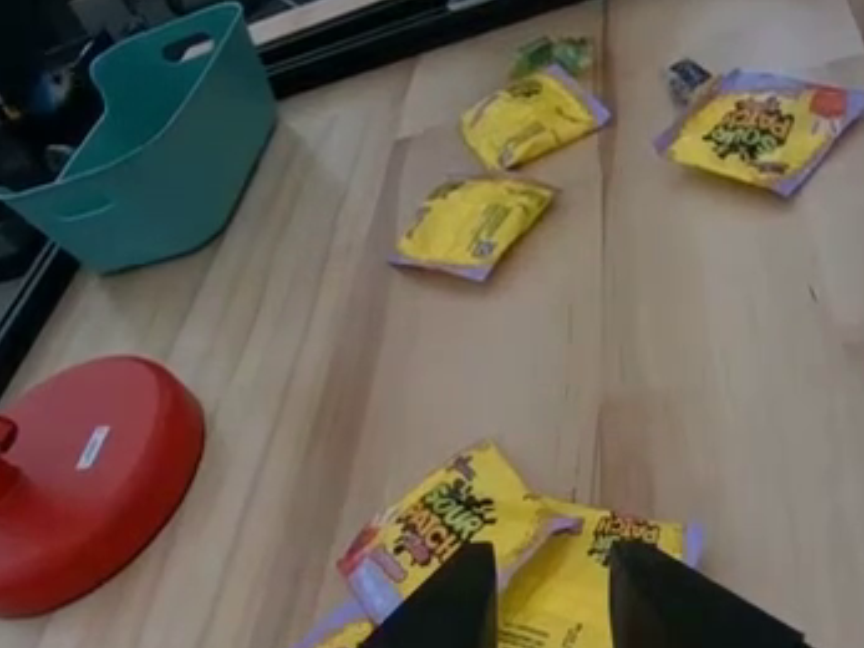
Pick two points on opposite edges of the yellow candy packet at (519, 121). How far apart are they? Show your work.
Physical size ≈ 7.3 cm
Edge pixels: (470, 145), (583, 92)
Apparent size = √((583 − 470)² + (145 − 92)²) = 125 px
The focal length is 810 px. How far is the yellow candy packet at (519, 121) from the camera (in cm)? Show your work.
Depth = focal length × physical size ÷ apparent size = 810 × 7.3 ÷ 125 = 47.3 cm
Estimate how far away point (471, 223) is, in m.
0.42
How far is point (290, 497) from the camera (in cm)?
36.0
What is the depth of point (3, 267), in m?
2.62
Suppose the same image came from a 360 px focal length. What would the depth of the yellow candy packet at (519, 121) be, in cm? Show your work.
Depth = focal length × physical size ÷ apparent size = 360 × 7.3 ÷ 125 = 21.0 cm
